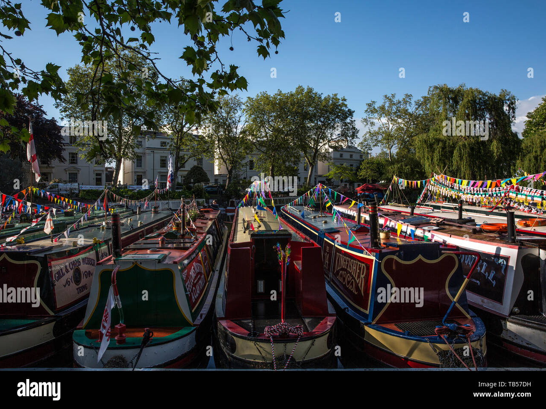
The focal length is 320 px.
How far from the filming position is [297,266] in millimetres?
6846

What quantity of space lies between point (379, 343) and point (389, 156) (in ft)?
134

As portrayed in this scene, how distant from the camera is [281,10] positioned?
302 cm

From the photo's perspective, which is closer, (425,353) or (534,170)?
(425,353)

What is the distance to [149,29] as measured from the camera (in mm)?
4369

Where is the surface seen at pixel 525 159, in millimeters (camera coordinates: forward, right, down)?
(23765, 18949, -3355)

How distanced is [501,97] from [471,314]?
2410 centimetres

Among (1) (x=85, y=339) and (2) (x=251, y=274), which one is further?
(2) (x=251, y=274)

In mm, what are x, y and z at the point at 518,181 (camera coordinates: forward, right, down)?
(10411, 8061, -752)

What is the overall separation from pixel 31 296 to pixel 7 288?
463mm

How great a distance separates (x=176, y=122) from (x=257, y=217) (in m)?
28.0

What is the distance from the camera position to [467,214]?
471 inches

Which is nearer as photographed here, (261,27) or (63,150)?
(261,27)

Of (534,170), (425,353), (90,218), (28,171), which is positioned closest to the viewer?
(425,353)

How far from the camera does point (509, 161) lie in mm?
23036

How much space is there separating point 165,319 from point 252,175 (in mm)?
55054

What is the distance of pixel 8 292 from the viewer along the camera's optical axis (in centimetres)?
612

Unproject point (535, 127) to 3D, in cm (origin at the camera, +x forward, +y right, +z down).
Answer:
(3422, 2835, -830)

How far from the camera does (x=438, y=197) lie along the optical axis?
1667 centimetres

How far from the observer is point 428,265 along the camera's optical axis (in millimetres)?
6010

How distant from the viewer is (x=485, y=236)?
7538mm

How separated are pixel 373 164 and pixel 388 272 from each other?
4036cm

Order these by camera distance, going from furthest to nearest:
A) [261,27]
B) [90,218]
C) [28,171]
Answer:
[28,171] → [90,218] → [261,27]
